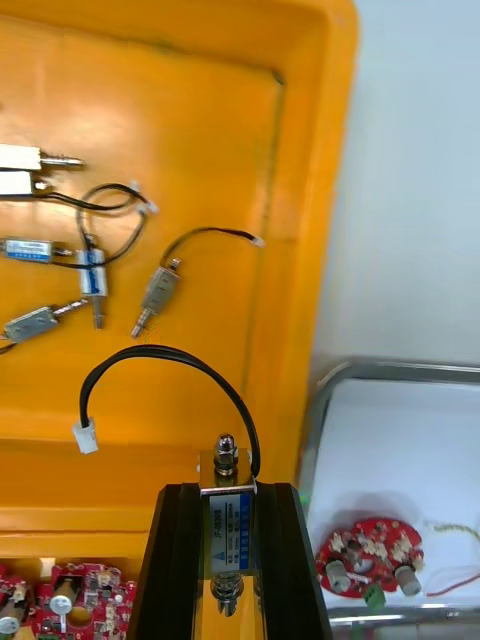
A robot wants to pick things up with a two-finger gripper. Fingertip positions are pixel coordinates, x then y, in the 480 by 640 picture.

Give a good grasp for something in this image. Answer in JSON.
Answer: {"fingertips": [[127, 293], [177, 314]]}

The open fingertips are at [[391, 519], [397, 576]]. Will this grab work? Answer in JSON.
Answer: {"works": false, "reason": "too_narrow"}

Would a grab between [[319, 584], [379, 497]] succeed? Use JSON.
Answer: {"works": true}

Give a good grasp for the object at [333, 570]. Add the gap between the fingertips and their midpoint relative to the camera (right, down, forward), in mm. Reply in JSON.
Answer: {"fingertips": [[389, 501], [399, 592]], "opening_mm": 90, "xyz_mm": [139, 201, 328]}

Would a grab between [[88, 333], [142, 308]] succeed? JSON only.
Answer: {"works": false, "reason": "slips"}

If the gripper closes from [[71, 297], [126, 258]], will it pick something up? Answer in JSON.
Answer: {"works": true}

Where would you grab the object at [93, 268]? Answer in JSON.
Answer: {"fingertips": [[72, 296], [122, 254]]}

